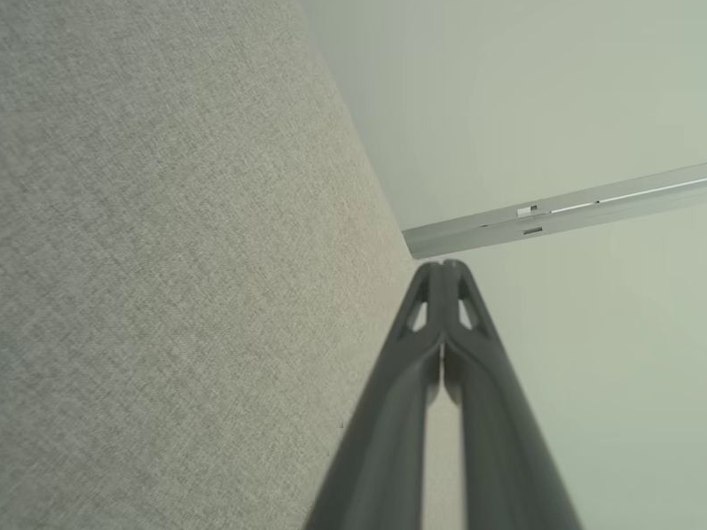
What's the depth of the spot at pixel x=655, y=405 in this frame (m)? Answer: 0.889 m
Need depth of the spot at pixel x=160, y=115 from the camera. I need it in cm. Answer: 19.9 cm
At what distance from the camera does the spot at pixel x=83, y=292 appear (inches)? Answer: 6.3 in
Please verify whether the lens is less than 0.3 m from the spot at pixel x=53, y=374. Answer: yes
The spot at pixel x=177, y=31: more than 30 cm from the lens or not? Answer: no
